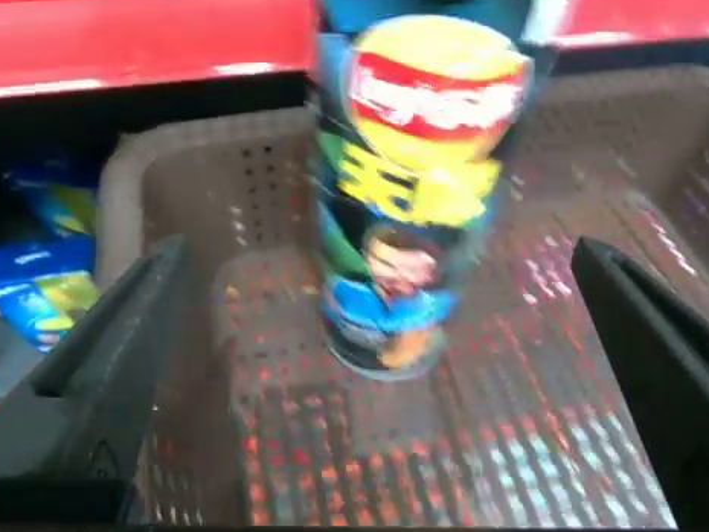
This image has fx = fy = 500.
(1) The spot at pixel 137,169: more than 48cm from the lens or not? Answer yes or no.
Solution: no
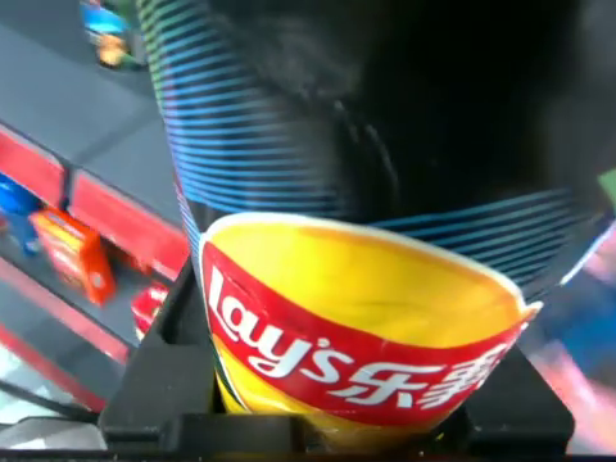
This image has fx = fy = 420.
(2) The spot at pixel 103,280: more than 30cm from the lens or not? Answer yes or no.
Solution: yes
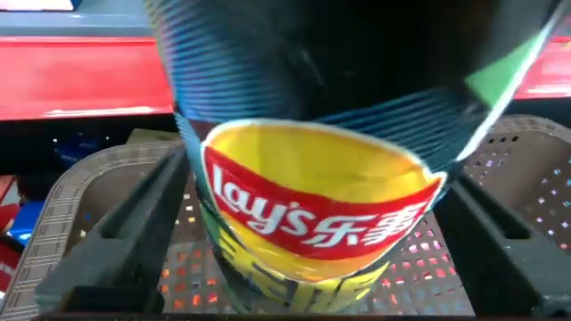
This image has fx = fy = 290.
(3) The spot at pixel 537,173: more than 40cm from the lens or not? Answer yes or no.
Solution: no
